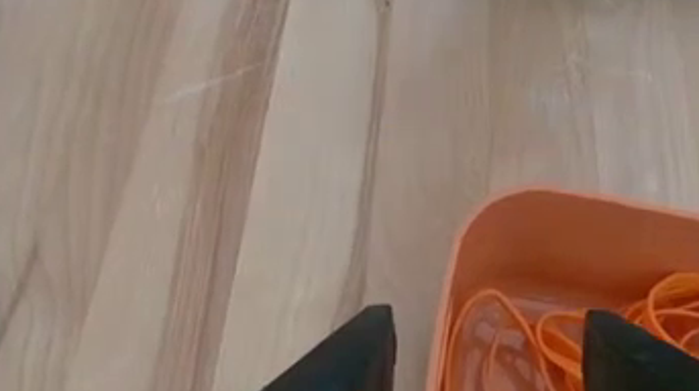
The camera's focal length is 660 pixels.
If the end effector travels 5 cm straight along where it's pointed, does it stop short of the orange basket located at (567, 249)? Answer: yes
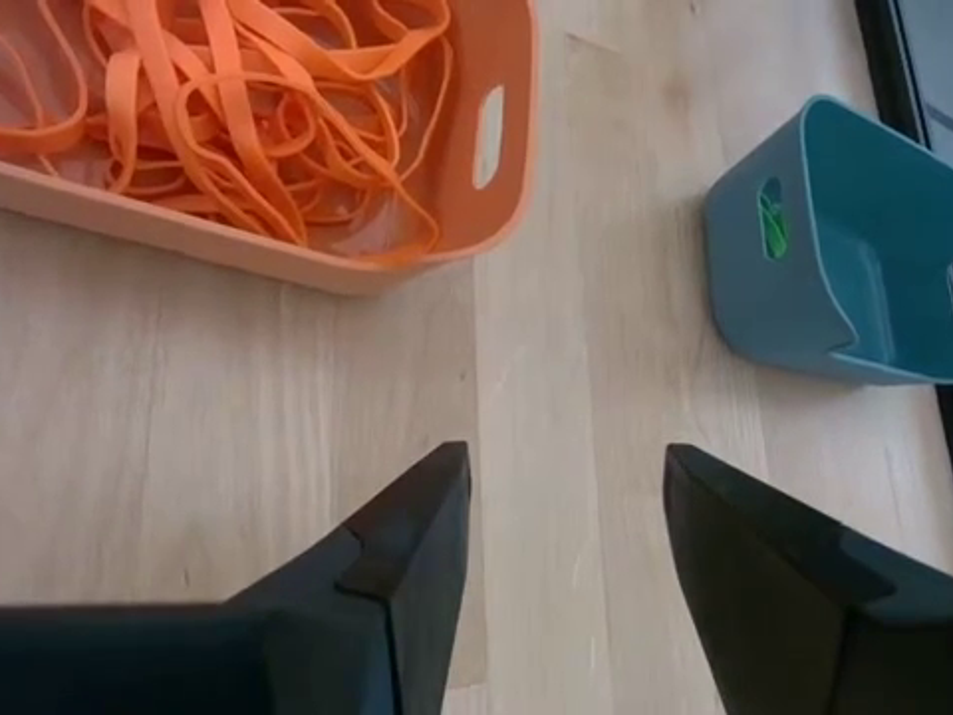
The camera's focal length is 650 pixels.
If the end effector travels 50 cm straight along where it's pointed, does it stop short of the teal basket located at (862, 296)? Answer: no
